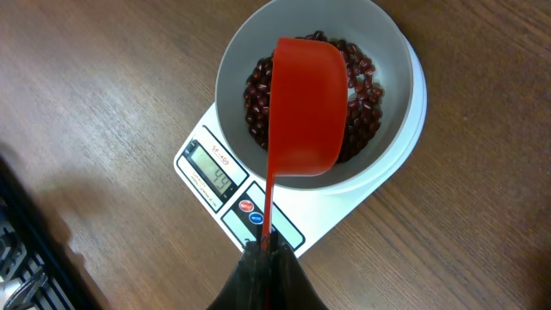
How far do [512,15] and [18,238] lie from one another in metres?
0.568

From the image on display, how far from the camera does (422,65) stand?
0.724ft

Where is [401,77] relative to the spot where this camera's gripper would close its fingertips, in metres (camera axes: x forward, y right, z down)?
(0.064, 0.073, -0.079)

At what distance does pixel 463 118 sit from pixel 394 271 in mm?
133

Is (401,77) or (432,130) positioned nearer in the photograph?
(401,77)

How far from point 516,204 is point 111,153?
1.302ft

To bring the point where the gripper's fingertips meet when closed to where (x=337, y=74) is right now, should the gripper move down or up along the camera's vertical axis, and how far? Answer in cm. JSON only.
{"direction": "up", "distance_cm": 6.6}

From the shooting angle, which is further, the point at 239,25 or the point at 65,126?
the point at 65,126

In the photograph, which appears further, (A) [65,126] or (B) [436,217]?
(A) [65,126]

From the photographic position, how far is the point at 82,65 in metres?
0.350

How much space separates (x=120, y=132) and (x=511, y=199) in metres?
0.383

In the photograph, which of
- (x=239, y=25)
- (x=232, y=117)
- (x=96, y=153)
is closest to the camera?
(x=232, y=117)

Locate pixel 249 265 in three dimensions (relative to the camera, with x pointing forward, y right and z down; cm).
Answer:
(7.4, -0.6, 3.0)

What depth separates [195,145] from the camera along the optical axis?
271mm

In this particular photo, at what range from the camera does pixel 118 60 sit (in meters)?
0.329

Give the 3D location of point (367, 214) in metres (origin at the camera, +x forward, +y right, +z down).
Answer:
(0.236, 0.079, 0.051)

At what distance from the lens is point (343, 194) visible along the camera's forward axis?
0.217 metres

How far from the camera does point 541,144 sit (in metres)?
0.196

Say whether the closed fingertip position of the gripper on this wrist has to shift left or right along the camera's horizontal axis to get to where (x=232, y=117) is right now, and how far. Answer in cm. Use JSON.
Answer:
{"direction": "left", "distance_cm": 2.8}

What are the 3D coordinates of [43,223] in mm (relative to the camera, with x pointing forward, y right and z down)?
(383, -317, 95)

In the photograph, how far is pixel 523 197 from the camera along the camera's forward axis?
0.654ft

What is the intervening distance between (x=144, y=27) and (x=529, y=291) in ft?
1.396

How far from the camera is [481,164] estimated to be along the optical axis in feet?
0.682

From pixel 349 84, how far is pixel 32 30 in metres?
0.446

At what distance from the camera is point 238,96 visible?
197 mm

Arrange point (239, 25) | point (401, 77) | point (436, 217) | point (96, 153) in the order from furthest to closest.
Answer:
point (96, 153) → point (239, 25) → point (436, 217) → point (401, 77)

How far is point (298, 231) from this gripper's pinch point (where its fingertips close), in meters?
0.144
